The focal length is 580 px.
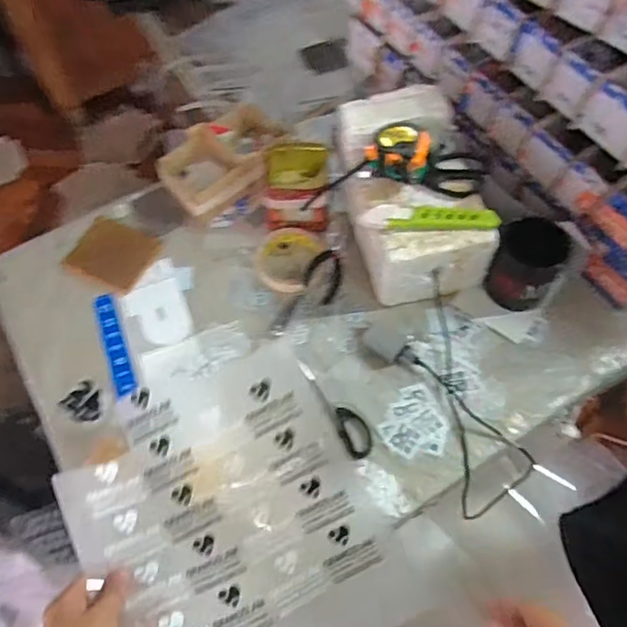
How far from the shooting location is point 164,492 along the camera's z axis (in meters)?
0.626

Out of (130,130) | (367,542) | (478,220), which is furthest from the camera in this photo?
(130,130)

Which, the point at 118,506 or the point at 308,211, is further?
the point at 308,211

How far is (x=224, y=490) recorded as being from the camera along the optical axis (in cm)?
61.9

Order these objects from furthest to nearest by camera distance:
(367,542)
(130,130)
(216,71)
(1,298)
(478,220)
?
(130,130)
(216,71)
(1,298)
(478,220)
(367,542)

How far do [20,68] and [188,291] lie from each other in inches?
72.04

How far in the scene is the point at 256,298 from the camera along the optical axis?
789mm

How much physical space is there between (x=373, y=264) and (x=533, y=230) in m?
0.196

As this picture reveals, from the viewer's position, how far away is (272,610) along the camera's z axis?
0.576 meters

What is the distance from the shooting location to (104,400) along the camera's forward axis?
712 millimetres

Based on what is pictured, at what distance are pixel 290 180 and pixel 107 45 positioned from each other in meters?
1.518

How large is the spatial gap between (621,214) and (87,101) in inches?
78.80

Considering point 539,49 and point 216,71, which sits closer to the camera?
point 539,49

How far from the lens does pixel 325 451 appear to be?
23.33 inches

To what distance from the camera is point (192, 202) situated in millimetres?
815

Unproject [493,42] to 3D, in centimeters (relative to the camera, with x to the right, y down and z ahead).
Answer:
(23.5, -35.4, 76.2)

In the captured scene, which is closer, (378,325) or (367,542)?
(367,542)

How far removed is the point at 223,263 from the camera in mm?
819

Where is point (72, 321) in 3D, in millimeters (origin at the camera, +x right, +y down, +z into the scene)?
(-322, 10, 772)

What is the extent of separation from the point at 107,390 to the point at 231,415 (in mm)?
198

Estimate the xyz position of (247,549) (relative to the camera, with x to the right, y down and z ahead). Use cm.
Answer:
(-7.0, 24.7, 60.6)

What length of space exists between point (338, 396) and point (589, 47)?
506 millimetres

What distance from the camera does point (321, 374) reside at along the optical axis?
0.722 metres
